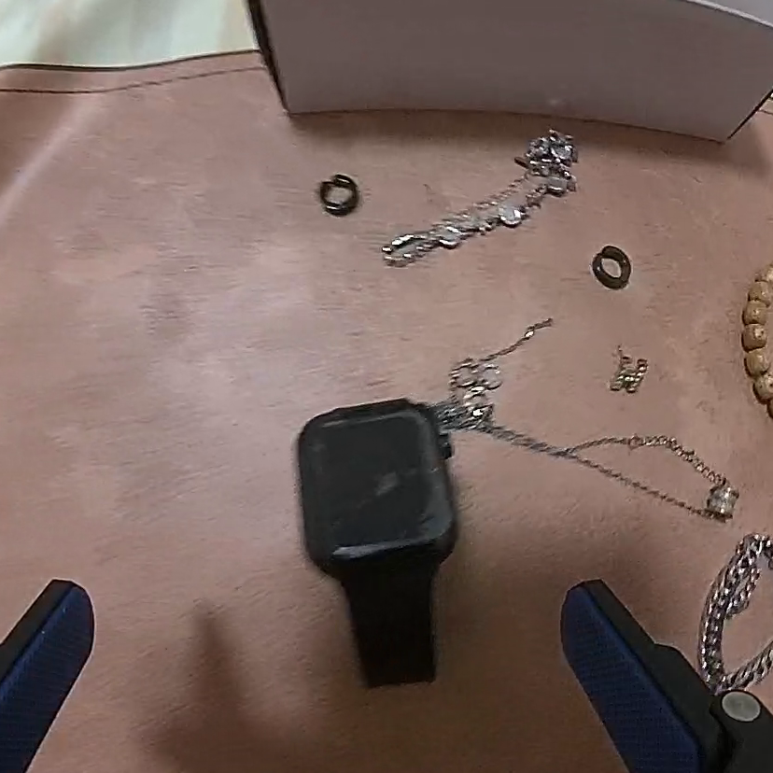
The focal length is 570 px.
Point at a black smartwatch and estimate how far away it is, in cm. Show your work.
Location: (378, 495)
Endpoints: (304, 550), (458, 537)
Apparent span = sqrt((458 - 304)^2 + (550 - 537)^2) = 155 px
True span ≈ 3.3 cm
Depth = focal length * true span / apparent span = 570 * 3.3 / 155 = 12.1 cm
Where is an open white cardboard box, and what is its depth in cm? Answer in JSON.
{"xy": [526, 54], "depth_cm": 14.7}
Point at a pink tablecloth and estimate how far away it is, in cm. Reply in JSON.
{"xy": [40, 344], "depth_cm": 18.1}
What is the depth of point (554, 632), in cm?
15.5
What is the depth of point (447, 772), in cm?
15.2
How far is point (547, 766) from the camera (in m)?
0.15
